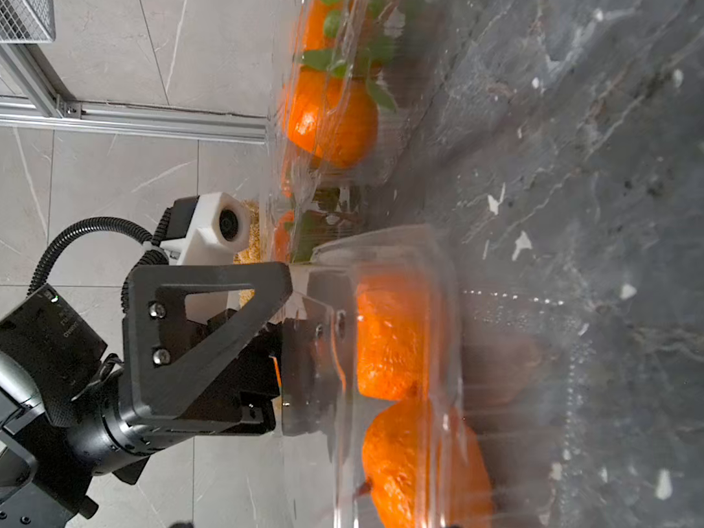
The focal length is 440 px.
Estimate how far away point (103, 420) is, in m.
0.24
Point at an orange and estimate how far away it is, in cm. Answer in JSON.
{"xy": [331, 111], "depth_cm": 20.9}
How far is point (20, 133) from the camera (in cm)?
76.6
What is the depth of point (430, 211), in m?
0.23
